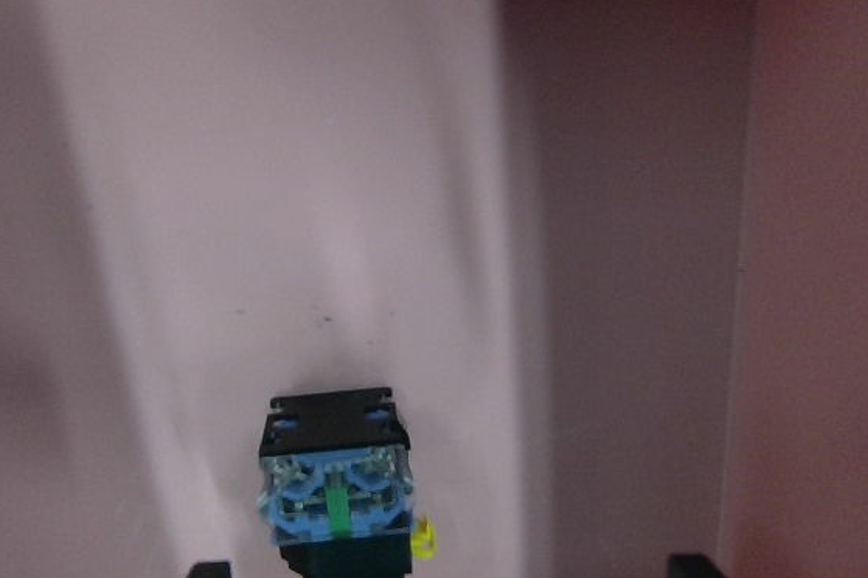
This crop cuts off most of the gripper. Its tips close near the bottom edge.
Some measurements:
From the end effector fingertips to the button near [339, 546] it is 0.026 meters.
